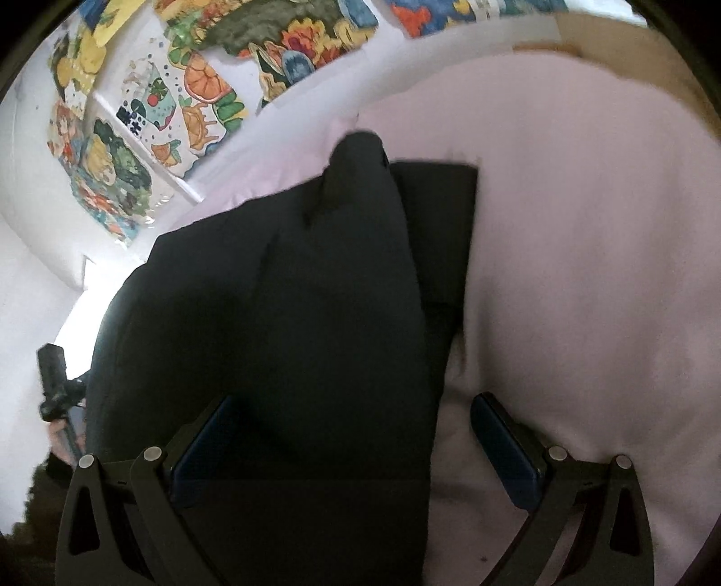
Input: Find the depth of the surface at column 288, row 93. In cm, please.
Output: 33.2
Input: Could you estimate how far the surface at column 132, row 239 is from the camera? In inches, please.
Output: 28.3
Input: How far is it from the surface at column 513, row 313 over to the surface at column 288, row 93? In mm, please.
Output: 466
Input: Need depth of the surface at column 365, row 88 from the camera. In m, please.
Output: 0.312
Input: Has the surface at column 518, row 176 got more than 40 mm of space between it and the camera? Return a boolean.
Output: true
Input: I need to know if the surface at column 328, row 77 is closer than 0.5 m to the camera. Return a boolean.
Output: true
